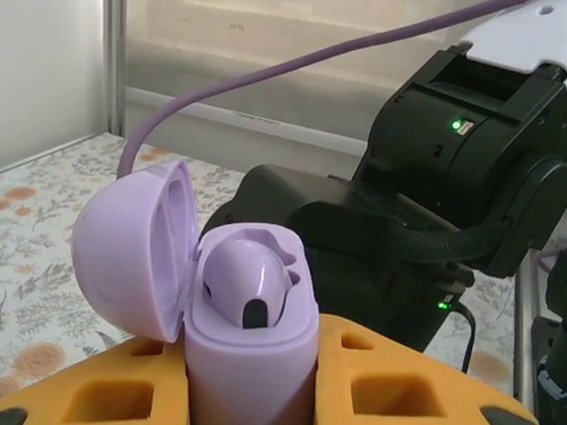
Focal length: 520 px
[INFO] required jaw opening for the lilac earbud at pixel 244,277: 0.013 m
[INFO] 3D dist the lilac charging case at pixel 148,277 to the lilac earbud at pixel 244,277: 0.013 m
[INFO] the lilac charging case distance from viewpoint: 0.070 m
